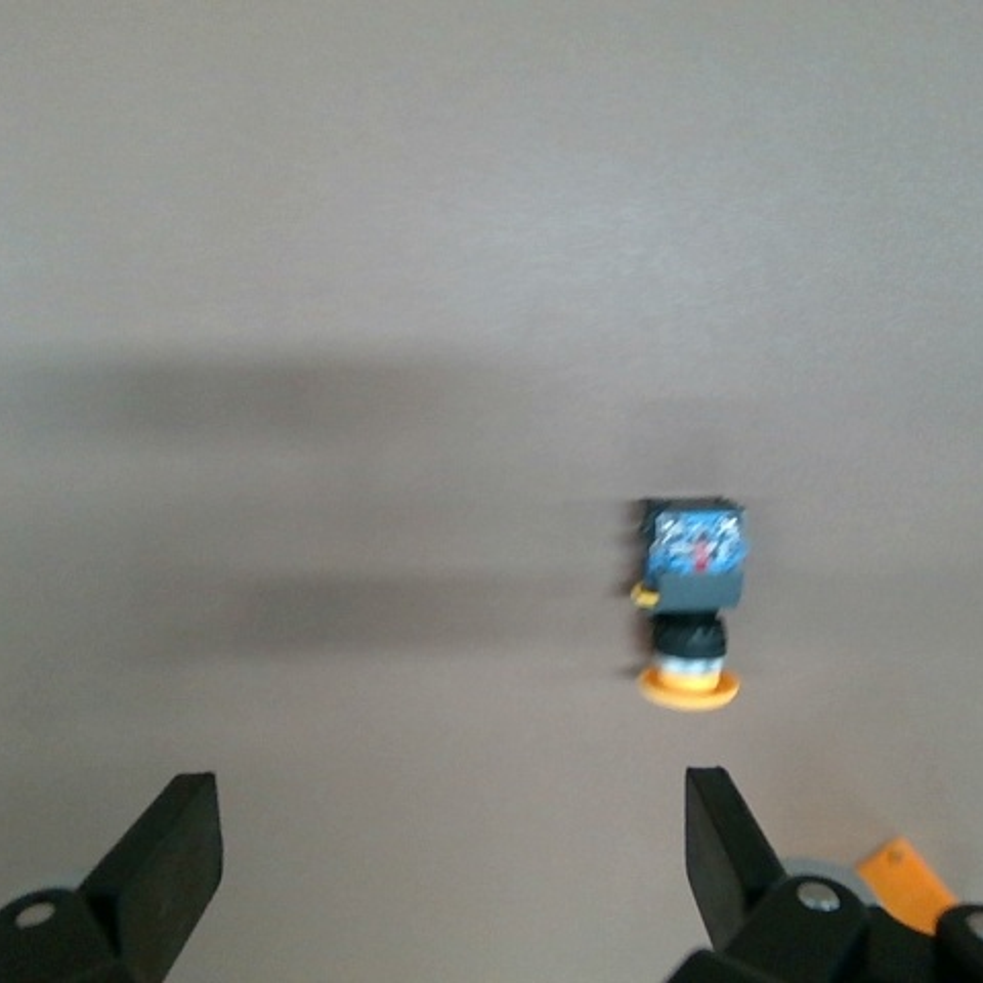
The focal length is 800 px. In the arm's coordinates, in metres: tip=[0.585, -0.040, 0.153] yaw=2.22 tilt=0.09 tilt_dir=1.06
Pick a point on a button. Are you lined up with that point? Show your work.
Button: at (693, 594)
Spot straight below the gripper: (459, 568)
Error right in the picture ≈ 0.086 m
Error up in the picture ≈ -0.004 m
Picture right, in the arm's axes = (cos(yaw), sin(yaw)) = (cos(2.22), sin(2.22)) = (-0.605, 0.797)
Picture up, in the arm's axes = (-sin(yaw), cos(yaw)) = (-0.797, -0.605)
Move = error right × picture right + error up × picture up = 0.086 × (-0.605, 0.797) + (-0.004) × (-0.797, -0.605) = (-0.049, 0.071) m
New position = tip + move = (0.585, -0.040) + (-0.049, 0.071) = (0.536, 0.031) m
Distance to move = √((-0.049)² + 0.071²) = 0.086 m
Lined up (within 0.02 m)? 0.086 ≥ 0.02, so no
